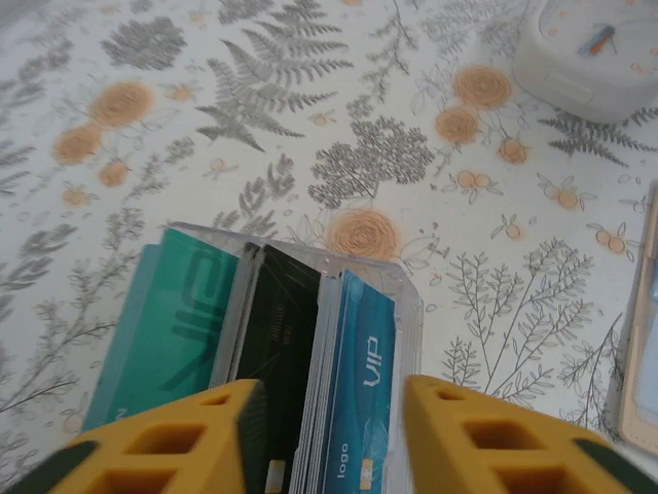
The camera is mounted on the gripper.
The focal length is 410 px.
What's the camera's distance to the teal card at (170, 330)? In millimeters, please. I'd estimate 151 mm.
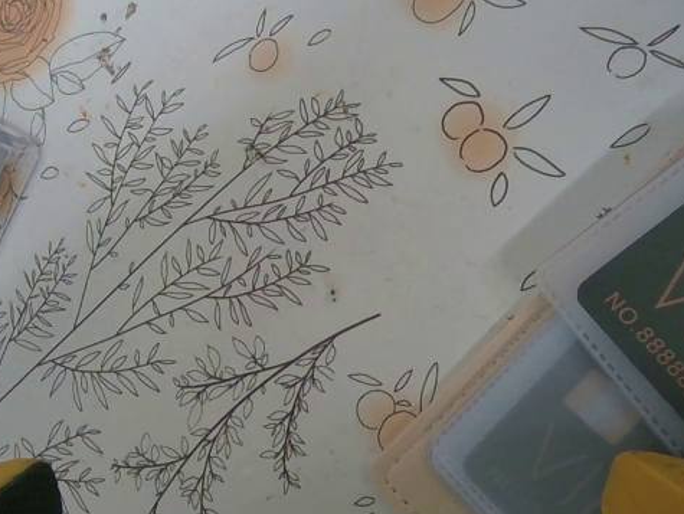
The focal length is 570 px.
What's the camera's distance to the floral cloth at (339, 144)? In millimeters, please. I'd estimate 130 mm.
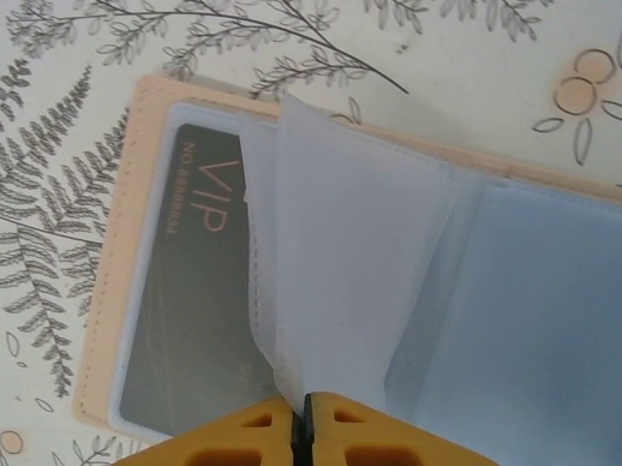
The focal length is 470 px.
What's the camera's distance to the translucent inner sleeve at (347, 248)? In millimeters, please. I'd estimate 121 mm.
